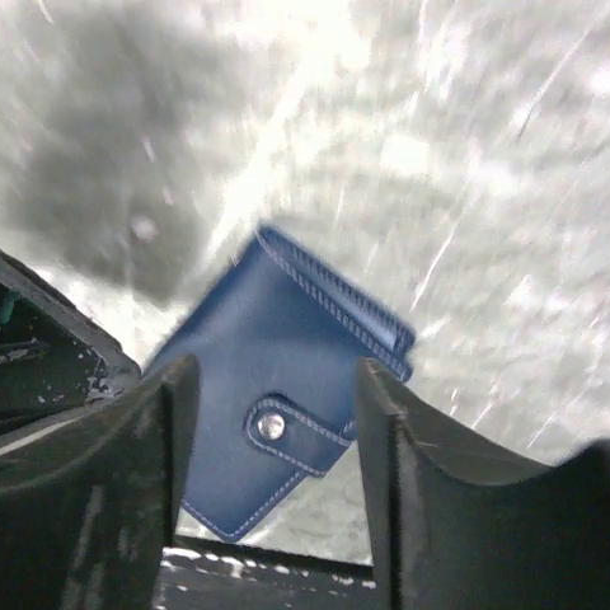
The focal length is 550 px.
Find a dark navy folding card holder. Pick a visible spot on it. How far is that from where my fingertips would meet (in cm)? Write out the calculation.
Where the fingertips would meet: at (275, 371), depth ~ 14.9 cm
Dark navy folding card holder: at (281, 329), depth ~ 19.9 cm
Ahead = object depth - fingertip depth = 19.9 - 14.9 = 5.0 cm
Right of the fingertips ~ 0.0 cm
Down from the fingertips ~ -0.9 cm
Total distance = sqrt(ahead**2 + right**2 + down**2) = sqrt(5.0**2 + 0.0**2 + (-0.9)**2) = 5.1 cm
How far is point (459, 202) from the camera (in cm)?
20.1
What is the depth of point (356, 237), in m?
0.206
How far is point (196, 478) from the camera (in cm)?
21.8
